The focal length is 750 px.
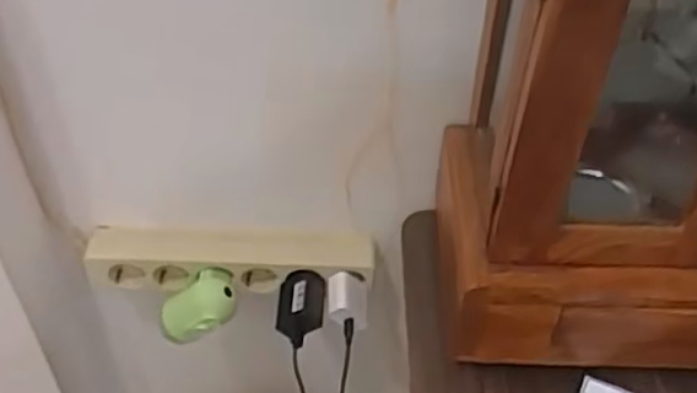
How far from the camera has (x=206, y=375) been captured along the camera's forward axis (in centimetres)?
95.0

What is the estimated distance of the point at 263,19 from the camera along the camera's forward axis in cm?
59.5

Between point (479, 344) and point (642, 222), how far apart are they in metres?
0.152

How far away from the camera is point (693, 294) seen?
1.742 ft

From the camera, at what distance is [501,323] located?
556 millimetres

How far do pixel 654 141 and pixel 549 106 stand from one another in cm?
39.5

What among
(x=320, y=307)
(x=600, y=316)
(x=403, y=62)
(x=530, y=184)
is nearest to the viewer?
(x=530, y=184)

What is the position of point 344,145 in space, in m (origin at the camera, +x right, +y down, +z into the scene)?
(-0.004, -0.049, 0.721)

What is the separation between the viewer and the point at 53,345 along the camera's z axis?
904mm

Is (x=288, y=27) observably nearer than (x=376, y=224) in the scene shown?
Yes

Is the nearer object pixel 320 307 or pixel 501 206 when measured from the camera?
pixel 501 206

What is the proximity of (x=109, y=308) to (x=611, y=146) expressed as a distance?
23.11 inches

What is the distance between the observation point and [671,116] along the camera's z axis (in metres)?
0.806

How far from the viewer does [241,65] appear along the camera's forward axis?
651 mm

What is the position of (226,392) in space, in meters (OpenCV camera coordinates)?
(-0.159, 0.256, 0.976)

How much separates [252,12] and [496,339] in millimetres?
317

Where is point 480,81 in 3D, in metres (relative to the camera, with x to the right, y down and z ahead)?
(0.106, -0.092, 0.598)

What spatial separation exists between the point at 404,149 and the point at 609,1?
358mm

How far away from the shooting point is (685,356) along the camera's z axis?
57.2 centimetres

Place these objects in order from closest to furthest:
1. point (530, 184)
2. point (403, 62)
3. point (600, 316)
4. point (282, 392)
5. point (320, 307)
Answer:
point (530, 184) < point (600, 316) < point (403, 62) < point (320, 307) < point (282, 392)

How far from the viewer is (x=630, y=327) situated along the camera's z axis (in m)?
0.558

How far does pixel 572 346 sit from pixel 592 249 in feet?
0.307

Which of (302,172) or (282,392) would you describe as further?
(282,392)
